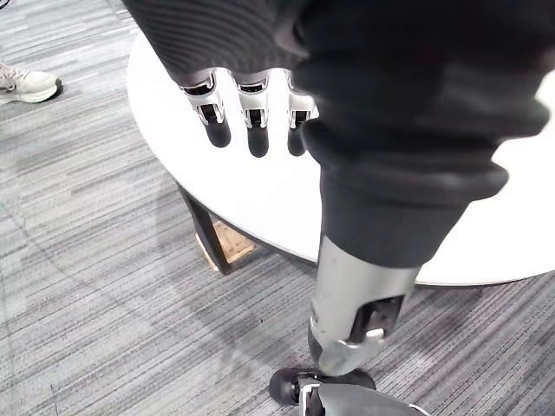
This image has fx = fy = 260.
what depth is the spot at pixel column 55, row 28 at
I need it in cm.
Somewhere near 127.2 cm.
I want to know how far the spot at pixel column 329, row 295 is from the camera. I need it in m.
Roughly 0.093 m.
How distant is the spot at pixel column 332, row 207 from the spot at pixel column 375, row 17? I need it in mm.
I get 44 mm.
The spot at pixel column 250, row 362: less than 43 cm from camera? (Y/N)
N.
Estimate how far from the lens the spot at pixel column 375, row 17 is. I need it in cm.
Maybe 4.7 cm.
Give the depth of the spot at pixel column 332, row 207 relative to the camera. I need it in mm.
The spot at pixel column 332, row 207 sits about 76 mm away.
